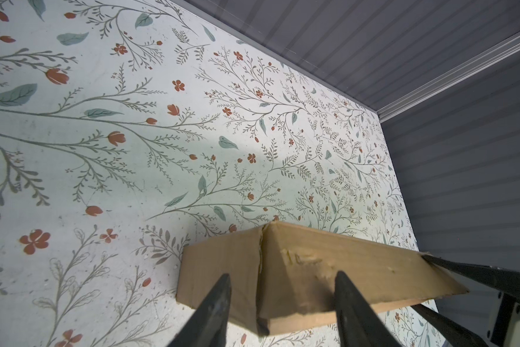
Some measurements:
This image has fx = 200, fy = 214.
Only counting the approach direction, the cardboard box at (282, 260) is forward of the fingertip plane by 0.7 cm.
In the wrist camera view, aligning the jaws with the cardboard box at (282, 260) takes a move of 0.1 cm right and 0.8 cm up.
